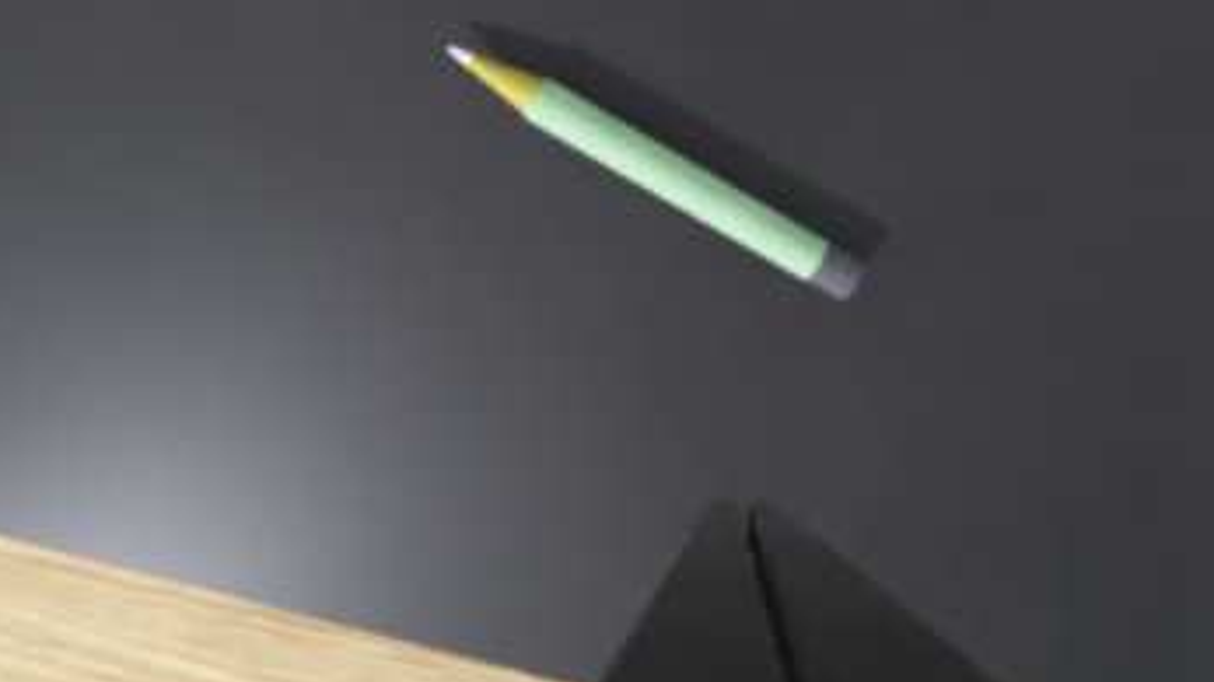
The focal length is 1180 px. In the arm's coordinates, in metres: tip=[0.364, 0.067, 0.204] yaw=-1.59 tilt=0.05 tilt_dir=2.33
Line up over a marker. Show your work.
Marker: at (673, 176)
Where the gripper would land: (704, 130)
Offset right in the picture: about -0.008 m
Offset up in the picture: about -0.009 m
Picture right, in the arm's axes = (cos(yaw), sin(yaw)) = (cos(-1.59), sin(-1.59)) = (-0.019, -1.000)
Picture up, in the arm's axes = (-sin(yaw), cos(yaw)) = (1.000, -0.019)
Move = offset right * picture right + offset up * picture up = -0.008 * (-0.019, -1.000) + (-0.009) * (1.000, -0.019) = (-0.009, 0.008) m
Goal = tip + move = (0.364, 0.067) + (-0.009, 0.008) = (0.355, 0.075) m
Distance to move = sqrt((-0.009)^2 + 0.008^2) = 0.012 m
Already lined up (within 0.02 m)? 0.012 < 0.02, so yes
